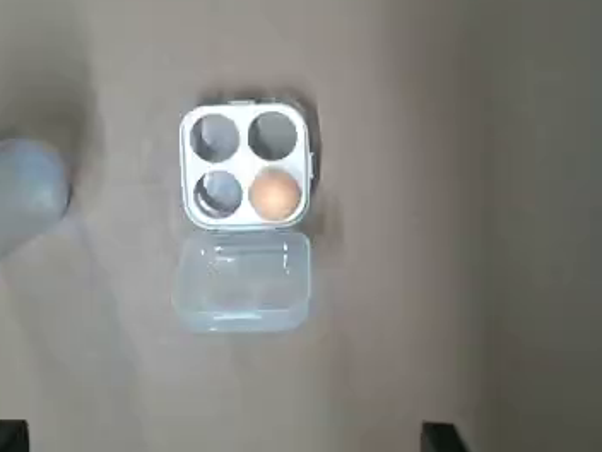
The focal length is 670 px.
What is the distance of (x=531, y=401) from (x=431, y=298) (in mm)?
137

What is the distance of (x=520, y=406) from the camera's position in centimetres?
62.2

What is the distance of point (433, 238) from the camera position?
58.6 centimetres

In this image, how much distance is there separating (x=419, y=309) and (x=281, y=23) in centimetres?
27.6

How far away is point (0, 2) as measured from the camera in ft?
1.766

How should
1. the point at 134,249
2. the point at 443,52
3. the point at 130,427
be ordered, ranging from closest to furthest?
the point at 443,52 → the point at 134,249 → the point at 130,427

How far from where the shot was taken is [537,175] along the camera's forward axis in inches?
22.56

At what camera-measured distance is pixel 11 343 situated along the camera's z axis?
60.9 cm

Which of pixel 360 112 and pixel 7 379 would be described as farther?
pixel 7 379

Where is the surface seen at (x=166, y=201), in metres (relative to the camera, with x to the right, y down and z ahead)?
(-0.118, -0.022, 0.578)

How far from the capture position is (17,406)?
24.54 inches

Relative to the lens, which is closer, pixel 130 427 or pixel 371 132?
pixel 371 132

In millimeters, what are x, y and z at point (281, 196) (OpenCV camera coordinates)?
(-16, -24, 533)

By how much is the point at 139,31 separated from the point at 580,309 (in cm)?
45.2

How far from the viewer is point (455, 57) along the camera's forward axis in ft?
1.804

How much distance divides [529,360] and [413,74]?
27.7 cm

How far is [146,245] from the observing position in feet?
1.926
